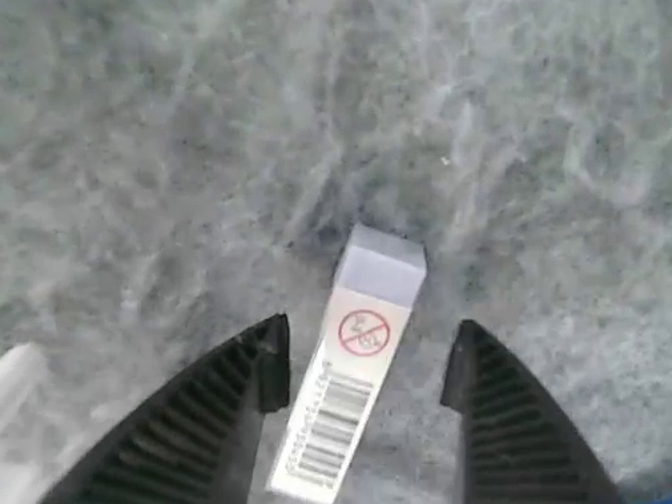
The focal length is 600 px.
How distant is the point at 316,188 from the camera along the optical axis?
128 millimetres

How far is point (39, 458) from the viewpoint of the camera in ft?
0.518

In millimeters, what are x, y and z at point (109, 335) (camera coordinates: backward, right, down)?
(-144, -54, 20)

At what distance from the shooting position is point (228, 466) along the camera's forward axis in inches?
3.67

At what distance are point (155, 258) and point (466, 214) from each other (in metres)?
0.070

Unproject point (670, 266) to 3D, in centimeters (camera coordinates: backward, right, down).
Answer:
(-12.5, 6.9, 0.3)

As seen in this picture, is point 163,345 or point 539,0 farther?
point 163,345

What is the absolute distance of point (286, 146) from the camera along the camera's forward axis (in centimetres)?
12.6

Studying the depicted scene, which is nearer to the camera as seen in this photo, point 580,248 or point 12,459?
point 580,248

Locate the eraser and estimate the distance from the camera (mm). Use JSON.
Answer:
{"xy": [349, 412], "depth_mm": 125}

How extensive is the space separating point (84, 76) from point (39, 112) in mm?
13

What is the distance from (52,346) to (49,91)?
6.1cm

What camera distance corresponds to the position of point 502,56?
0.382 ft

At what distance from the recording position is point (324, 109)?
0.123 meters

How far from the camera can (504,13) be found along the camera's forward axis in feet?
0.376

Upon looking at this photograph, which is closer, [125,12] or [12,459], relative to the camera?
[125,12]

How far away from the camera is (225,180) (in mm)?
130
